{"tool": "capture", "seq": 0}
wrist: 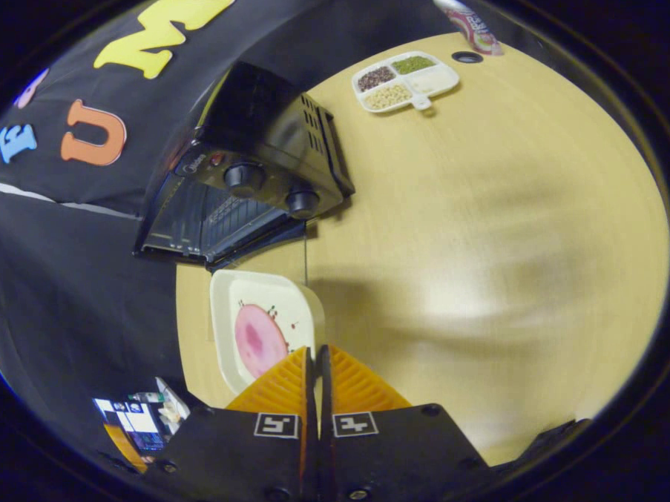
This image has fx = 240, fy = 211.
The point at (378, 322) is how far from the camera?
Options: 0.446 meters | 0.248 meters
0.248 meters
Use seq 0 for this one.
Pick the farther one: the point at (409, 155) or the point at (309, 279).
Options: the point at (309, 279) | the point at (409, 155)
the point at (309, 279)
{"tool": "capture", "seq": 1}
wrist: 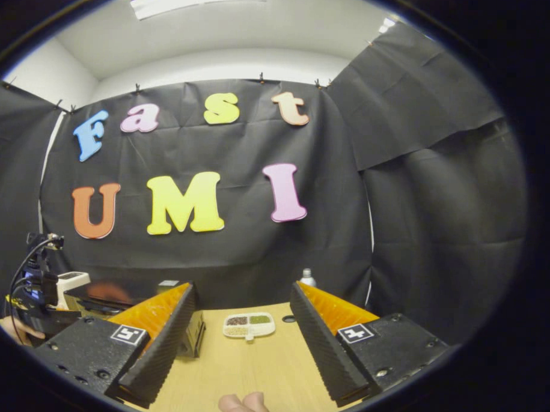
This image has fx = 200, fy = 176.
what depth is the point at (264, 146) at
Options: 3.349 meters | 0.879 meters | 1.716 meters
0.879 meters
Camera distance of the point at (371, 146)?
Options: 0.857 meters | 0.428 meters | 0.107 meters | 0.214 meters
0.857 meters
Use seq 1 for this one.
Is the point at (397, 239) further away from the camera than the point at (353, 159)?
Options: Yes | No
No
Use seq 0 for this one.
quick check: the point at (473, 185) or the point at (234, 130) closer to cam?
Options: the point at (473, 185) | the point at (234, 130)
the point at (234, 130)
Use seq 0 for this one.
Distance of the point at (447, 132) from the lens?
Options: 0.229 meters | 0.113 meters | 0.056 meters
0.229 meters
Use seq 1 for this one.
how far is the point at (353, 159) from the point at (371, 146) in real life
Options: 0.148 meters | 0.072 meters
0.148 meters
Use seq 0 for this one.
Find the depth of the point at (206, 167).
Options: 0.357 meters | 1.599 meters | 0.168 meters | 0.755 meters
0.168 meters
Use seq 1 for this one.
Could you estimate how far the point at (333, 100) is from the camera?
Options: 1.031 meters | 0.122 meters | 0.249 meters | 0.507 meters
1.031 meters
